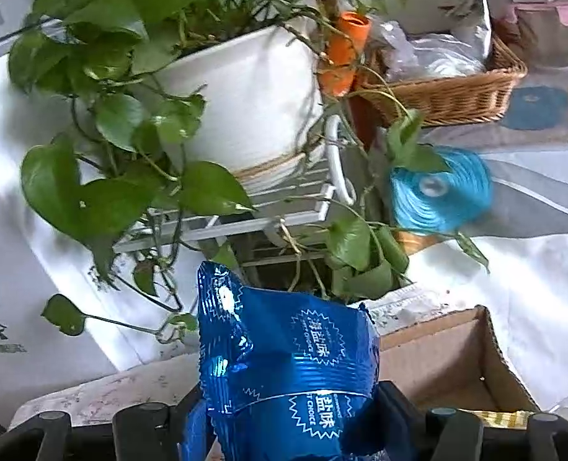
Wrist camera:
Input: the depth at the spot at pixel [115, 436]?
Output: Approximately 79 millimetres.
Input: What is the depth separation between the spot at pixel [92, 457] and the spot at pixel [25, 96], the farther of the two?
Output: Approximately 353 millimetres.
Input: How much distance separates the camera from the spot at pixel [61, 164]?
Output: Approximately 333 millimetres.
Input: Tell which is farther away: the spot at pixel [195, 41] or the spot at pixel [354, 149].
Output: The spot at pixel [354, 149].
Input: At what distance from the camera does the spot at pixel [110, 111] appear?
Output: Approximately 346 millimetres.
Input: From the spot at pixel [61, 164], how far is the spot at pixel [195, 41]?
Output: Approximately 151 millimetres.
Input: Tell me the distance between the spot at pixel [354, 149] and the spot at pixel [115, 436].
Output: Approximately 401 millimetres.
